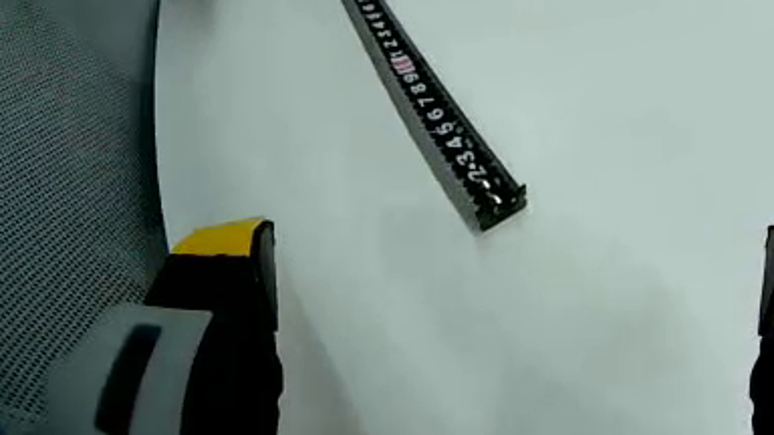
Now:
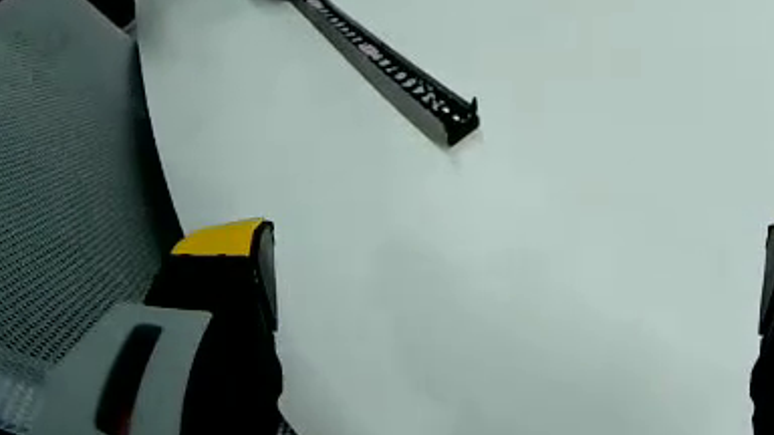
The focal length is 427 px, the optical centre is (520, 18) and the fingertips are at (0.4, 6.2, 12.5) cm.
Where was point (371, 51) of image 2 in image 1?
[393, 42]
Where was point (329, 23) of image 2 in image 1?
[359, 4]
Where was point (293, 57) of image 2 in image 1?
[321, 28]
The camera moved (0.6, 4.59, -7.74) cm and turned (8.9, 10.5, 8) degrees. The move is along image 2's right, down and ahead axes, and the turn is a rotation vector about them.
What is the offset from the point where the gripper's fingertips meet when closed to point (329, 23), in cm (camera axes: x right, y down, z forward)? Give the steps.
Match in image 1: (359, 4)
Lens distortion: small
With the camera's turn undone = (359, 4) rotated by (-8.9, -10.5, -8) degrees = (264, 103)
Disparity in y = 103 − 23 = 80 px
Pixels from centre = 103 − 18 = 85 px
Depth = (focal length × move down − pixels from centre × move ahead) ÷ disparity = (427 × 4.59 − 85 × (-7.74)) ÷ 80 = (1959.93 − (-657.9)) ÷ 80 = 2617.83 ÷ 80 = 32.7 cm
Right of the camera ≈ -15.7 cm
Down from the camera ≈ 0.4 cm
Offset = (right, down, depth) − fingertips = (-15.7, 0.4, 32.7) − (0.4, 6.2, 12.5) = (-16.1, -5.8, 20.2) cm
Would closing now pinch that exact spot? no
